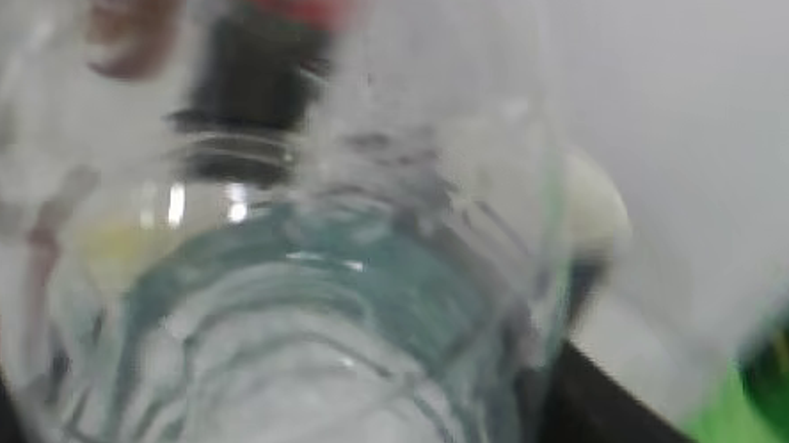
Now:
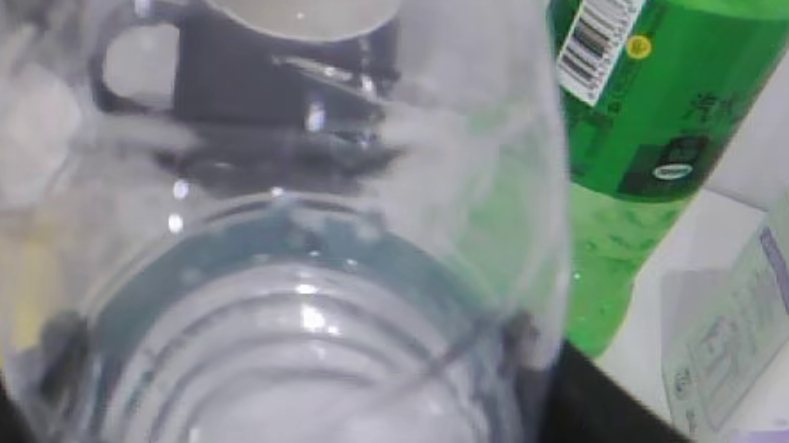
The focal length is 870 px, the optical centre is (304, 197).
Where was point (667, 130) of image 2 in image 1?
out of view
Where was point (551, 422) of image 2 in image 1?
on the gripper
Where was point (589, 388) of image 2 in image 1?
on the gripper
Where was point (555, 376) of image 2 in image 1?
on the gripper
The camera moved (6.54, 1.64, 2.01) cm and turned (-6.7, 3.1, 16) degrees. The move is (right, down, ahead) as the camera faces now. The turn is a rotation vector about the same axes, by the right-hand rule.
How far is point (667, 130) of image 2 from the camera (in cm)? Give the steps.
Match in image 1: out of view, so can't triangulate
Depth by eye: about 22.3 cm
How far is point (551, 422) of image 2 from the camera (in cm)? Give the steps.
Match in image 1: it moves with the camera, so can't triangulate
Depth by eye: about 9.4 cm
